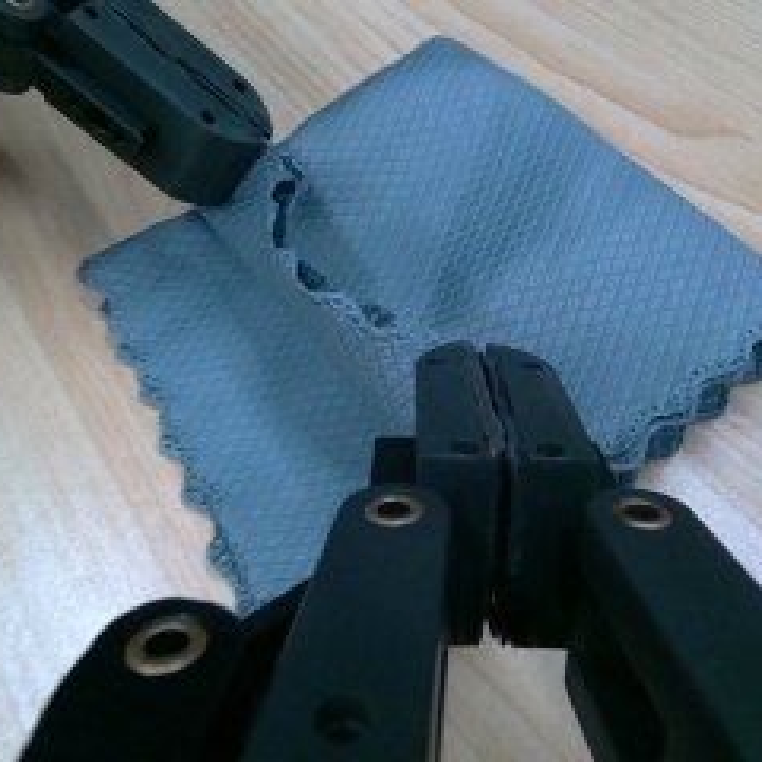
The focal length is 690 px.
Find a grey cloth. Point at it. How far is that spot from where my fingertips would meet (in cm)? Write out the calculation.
Where the fingertips would meet: pixel (475, 434), depth ≈ 11.2 cm
Grey cloth: pixel (442, 220), depth ≈ 15.0 cm
Ahead = object depth − fingertip depth = 15.0 − 11.2 = 3.8 cm
Right of the fingertips ≈ -0.4 cm
Down from the fingertips ≈ -4.4 cm
Distance = √(ahead² + right² + down²) = √(3.8² + (-0.4)² + (-4.4)²) = 5.8 cm
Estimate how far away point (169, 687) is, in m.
0.054
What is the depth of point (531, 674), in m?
0.117
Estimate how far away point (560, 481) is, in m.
0.077
